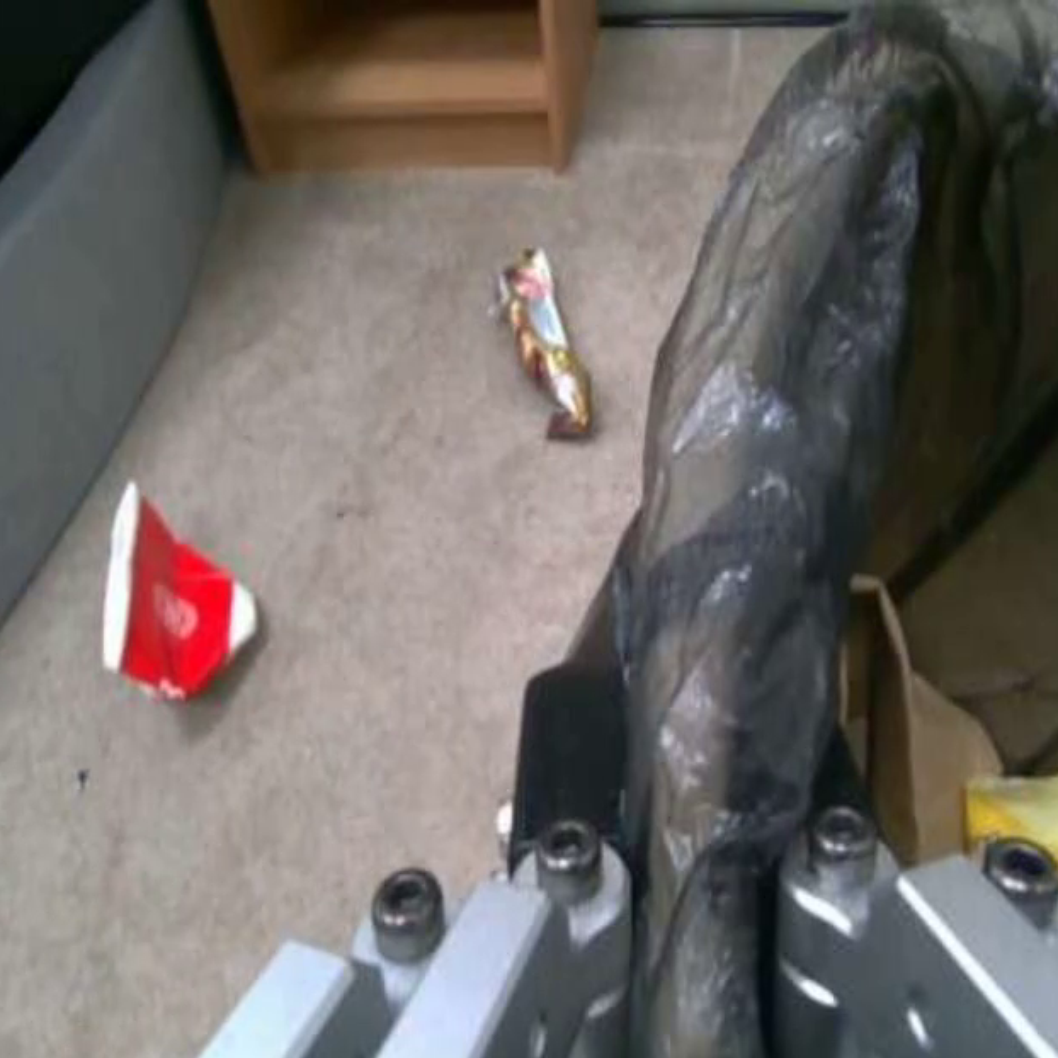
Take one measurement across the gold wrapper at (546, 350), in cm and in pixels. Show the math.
Real size: about 18.2 cm
Edge pixels: (517, 262), (577, 439)
Size in the image = sqrt((577 - 517)^2 + (439 - 262)^2) = 187 px
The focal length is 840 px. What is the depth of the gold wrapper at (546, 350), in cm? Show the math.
Depth = focal length * real size / size in the image = 840 * 18.2 / 187 = 81.8 cm
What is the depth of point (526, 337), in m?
0.794
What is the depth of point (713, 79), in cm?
108.1
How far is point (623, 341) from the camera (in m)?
0.824
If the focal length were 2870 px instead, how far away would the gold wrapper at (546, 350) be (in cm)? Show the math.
Depth = focal length * real size / size in the image = 2870 * 18.2 / 187 = 279.3 cm
